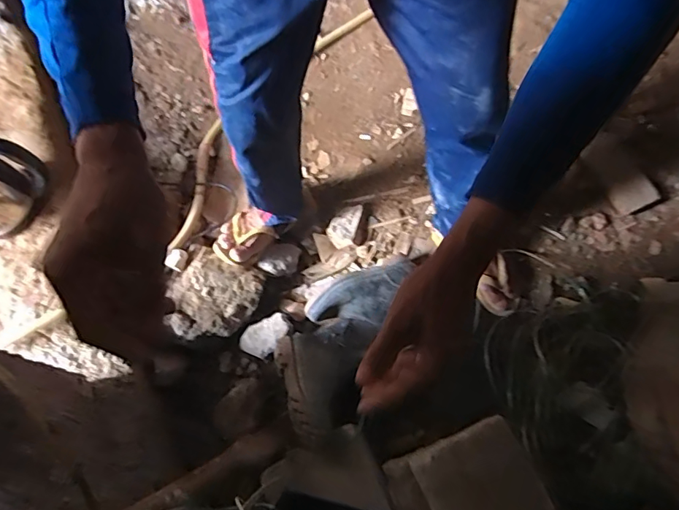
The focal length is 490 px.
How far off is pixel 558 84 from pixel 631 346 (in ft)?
2.64

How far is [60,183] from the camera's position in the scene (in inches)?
40.65

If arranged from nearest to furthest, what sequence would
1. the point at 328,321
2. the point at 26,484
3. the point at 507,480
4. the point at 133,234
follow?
the point at 133,234 < the point at 26,484 < the point at 507,480 < the point at 328,321

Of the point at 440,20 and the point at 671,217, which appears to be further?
the point at 671,217

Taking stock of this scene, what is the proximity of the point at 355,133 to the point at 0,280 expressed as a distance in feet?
2.81

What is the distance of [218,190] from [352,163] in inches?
13.37

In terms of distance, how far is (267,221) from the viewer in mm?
1074

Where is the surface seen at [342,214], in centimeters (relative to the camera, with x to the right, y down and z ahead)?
(0.6, -9.6, 117.1)

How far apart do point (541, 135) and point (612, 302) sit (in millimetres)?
796

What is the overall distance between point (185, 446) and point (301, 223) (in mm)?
536

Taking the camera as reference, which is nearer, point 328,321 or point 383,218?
point 328,321

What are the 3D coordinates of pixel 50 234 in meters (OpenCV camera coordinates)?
(-0.589, -0.041, 1.012)

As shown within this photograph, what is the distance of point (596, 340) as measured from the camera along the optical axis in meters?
1.00

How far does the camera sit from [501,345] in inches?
40.84

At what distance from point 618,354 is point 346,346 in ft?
1.84

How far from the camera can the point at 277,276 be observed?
44.18 inches

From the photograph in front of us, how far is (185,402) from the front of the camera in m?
0.97

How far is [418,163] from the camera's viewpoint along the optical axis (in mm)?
1236

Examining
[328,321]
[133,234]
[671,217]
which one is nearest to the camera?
[133,234]

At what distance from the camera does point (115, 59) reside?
355 millimetres

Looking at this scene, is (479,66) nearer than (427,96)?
Yes

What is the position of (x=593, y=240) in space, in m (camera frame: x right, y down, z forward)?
(0.595, -0.035, 1.145)

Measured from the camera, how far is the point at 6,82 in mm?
1149
